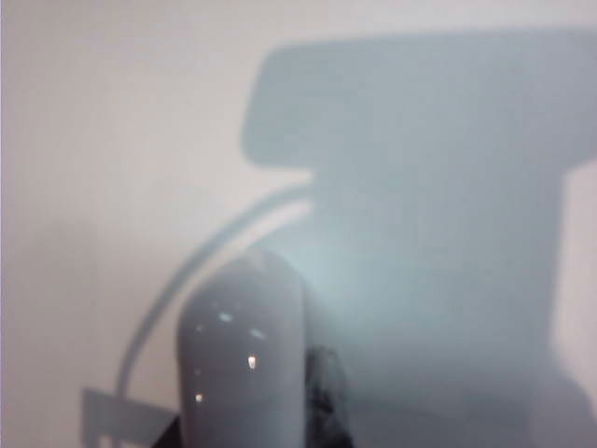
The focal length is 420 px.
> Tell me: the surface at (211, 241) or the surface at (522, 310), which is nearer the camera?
The surface at (522, 310), I think.
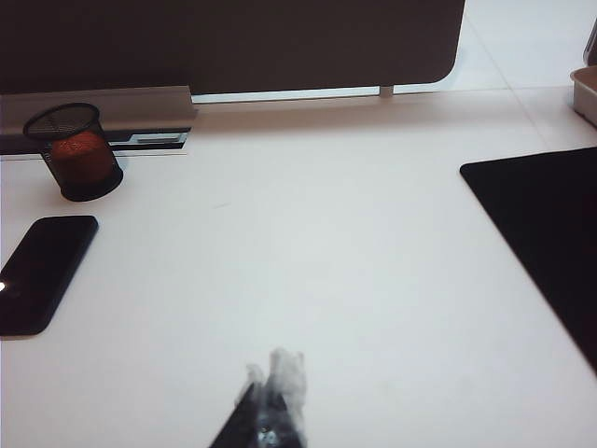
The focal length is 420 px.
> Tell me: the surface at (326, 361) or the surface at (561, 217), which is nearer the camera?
The surface at (326, 361), I think.
